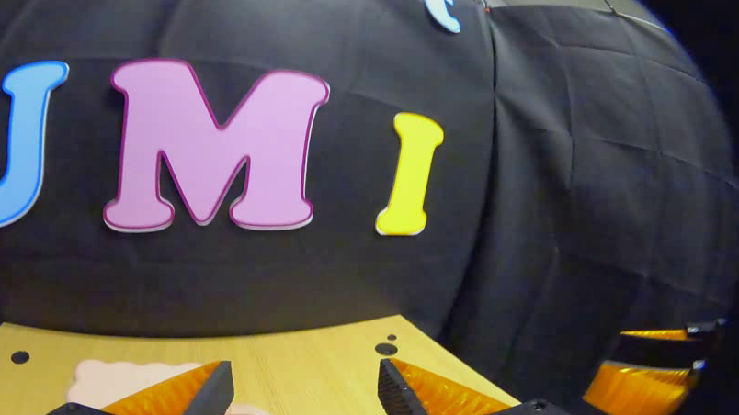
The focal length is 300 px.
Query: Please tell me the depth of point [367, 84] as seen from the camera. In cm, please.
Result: 57.0 centimeters
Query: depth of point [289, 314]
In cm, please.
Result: 62.2 centimeters
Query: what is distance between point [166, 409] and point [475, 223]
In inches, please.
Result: 36.0 inches
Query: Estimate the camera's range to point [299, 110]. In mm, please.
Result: 496 millimeters
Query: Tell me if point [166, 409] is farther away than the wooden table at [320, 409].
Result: no
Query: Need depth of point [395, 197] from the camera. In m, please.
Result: 0.678 meters
